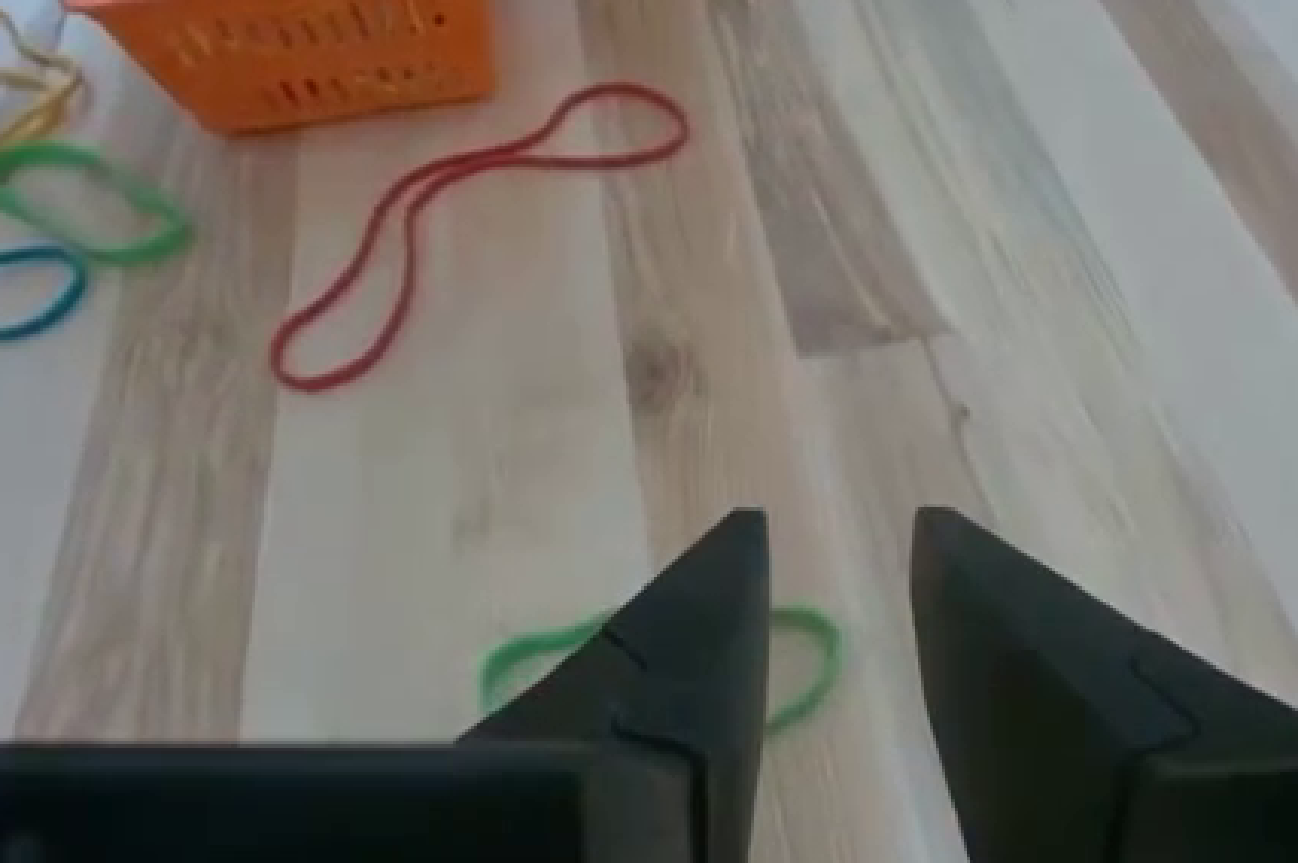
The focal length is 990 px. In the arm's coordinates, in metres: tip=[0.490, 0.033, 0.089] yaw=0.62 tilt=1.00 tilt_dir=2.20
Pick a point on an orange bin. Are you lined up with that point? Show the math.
Orange bin: at (341, 37)
Spot straight below the gripper: (812, 787)
Offset right in the image ≈ -0.125 m
Offset up in the image ≈ 0.189 m
Image right, in the arm's axes = (cos(yaw), sin(yaw)) = (cos(0.62), sin(0.62)) = (0.814, 0.581)
Image up, in the arm's axes = (-sin(yaw), cos(yaw)) = (-0.581, 0.814)
Move = offset right · image right + offset up · image up = -0.125 · (0.814, 0.581) + 0.189 · (-0.581, 0.814) = (-0.212, 0.081) m
Target = tip + move = (0.490, 0.033) + (-0.212, 0.081) = (0.278, 0.114) m
Distance to move = √((-0.212)² + 0.081²) = 0.227 m
Lined up (within 0.02 m)? 0.227 ≥ 0.02, so no
